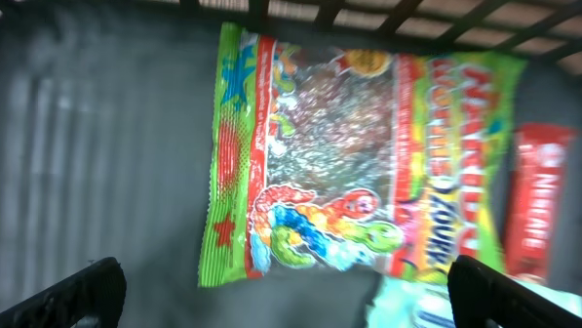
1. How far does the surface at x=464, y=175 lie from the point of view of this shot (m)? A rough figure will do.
Around 0.17 meters.
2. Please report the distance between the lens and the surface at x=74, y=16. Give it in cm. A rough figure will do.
Roughly 18 centimeters from the viewpoint.
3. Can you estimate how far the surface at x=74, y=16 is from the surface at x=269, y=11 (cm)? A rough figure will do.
Approximately 11 centimeters.
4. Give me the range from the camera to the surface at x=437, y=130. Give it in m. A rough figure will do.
Somewhere near 0.17 meters.
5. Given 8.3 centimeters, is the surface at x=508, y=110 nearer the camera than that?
no
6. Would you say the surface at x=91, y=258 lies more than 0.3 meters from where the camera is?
no
